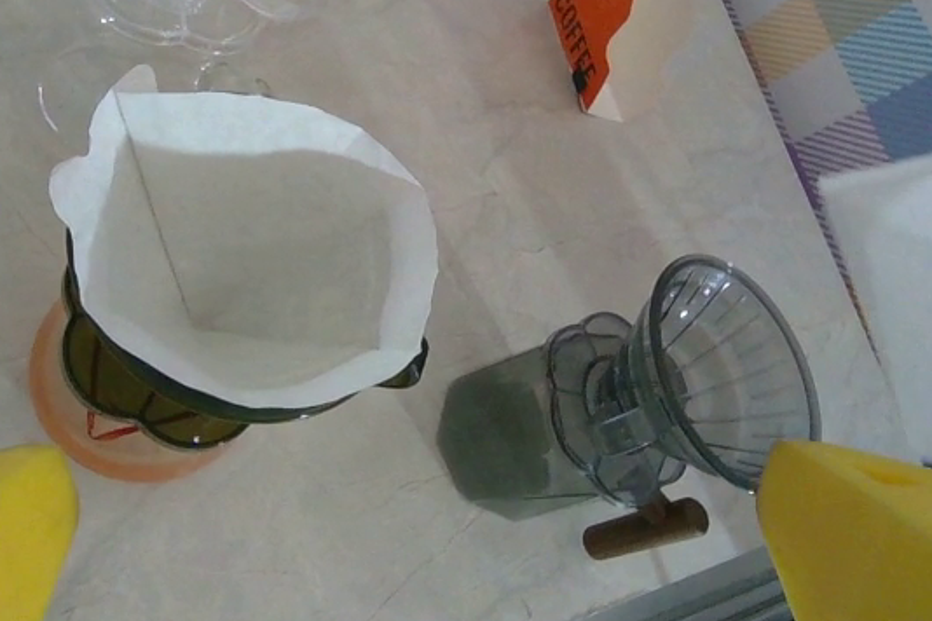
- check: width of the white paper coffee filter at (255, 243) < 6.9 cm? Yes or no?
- No
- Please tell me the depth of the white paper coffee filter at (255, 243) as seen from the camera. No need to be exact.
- 24 cm, roughly.
